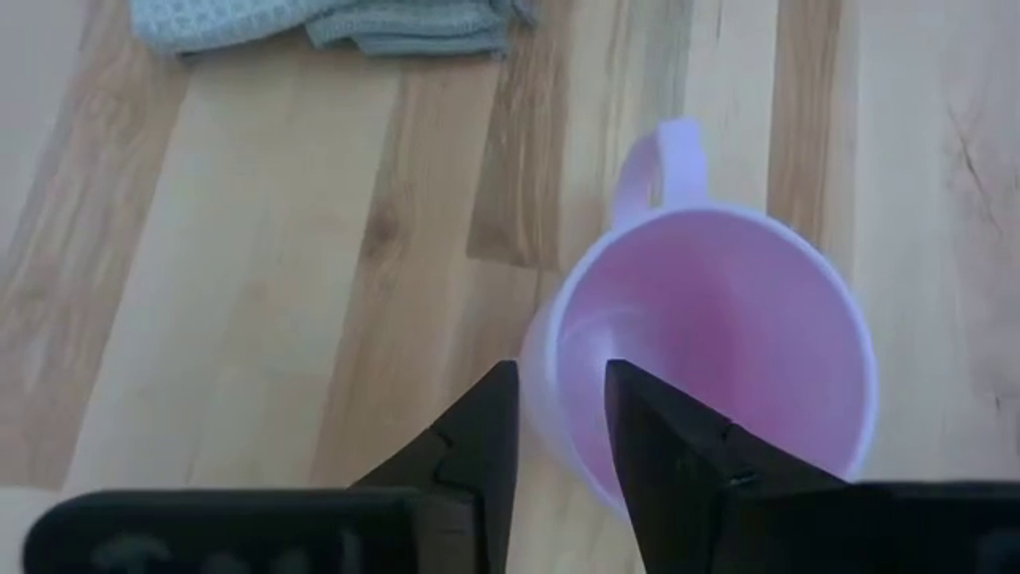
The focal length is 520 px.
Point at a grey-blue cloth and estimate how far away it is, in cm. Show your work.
Location: (394, 26)
Edges: (134, 27), (506, 27)
Size in pixels = 506 − 134 = 372 px
True size ≈ 15.2 cm
Distance from the camera = focal length × true size / size in pixels = 520 × 15.2 / 372 = 21.2 cm
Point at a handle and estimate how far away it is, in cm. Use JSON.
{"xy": [666, 157], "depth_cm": 14.9}
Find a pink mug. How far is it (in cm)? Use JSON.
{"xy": [703, 295], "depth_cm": 17.8}
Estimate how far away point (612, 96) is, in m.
0.240
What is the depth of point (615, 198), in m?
0.219
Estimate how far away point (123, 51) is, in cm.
22.2
